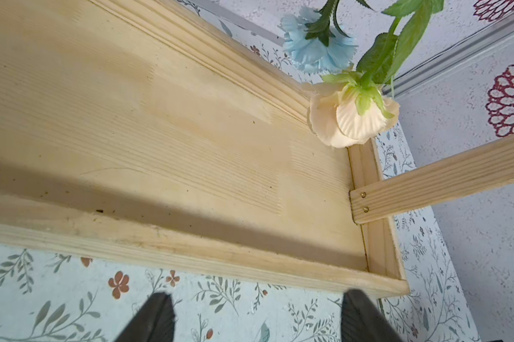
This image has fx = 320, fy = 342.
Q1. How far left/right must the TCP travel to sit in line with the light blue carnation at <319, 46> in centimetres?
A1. right: 4.5 cm

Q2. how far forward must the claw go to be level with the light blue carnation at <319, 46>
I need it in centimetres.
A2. approx. 20.7 cm

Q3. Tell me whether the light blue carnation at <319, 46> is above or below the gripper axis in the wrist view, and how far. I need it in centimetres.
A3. up: 1.9 cm

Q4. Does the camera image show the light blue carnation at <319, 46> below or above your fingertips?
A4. above

